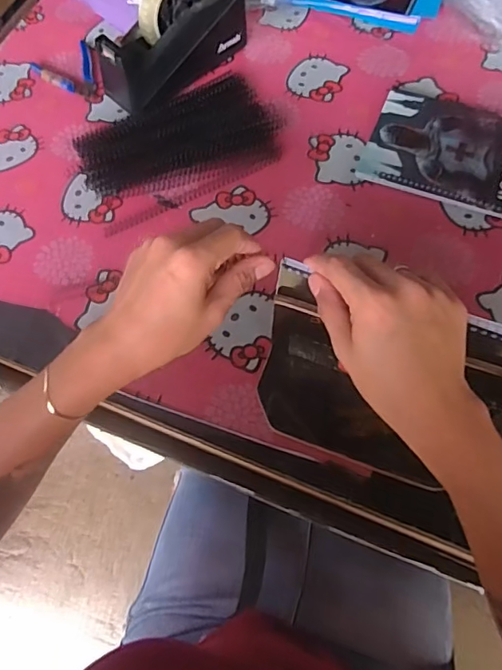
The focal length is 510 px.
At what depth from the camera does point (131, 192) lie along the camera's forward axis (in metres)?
0.60

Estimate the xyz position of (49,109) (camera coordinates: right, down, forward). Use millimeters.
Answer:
(-281, -316, 670)

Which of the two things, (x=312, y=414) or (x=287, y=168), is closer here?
(x=312, y=414)

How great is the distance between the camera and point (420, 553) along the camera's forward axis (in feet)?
1.59

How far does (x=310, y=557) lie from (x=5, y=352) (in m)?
0.41

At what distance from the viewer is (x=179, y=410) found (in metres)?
0.51

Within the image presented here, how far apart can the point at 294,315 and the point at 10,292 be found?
1.032 feet

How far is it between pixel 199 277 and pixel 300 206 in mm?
291

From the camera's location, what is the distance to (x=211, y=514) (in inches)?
26.27

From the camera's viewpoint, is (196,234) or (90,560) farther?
(90,560)

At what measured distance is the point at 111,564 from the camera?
4.387 feet

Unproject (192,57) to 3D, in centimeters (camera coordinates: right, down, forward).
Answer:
(-7.7, -36.6, 63.2)

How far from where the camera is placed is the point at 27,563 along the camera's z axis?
133.2 centimetres

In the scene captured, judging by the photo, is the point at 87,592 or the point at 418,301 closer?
the point at 418,301

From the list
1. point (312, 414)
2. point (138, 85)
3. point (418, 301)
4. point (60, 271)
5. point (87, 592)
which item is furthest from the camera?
point (87, 592)

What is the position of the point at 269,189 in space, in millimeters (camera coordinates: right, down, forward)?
(22, -176, 599)

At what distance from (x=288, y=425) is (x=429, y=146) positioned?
0.37 metres

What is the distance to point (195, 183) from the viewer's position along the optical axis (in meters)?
0.60

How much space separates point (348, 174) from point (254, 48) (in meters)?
0.26

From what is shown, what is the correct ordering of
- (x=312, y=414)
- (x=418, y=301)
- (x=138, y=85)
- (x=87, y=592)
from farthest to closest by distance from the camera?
(x=87, y=592) > (x=138, y=85) > (x=312, y=414) > (x=418, y=301)

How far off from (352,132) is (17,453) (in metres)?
0.52

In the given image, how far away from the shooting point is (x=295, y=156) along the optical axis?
0.62 m

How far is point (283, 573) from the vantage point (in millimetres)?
596
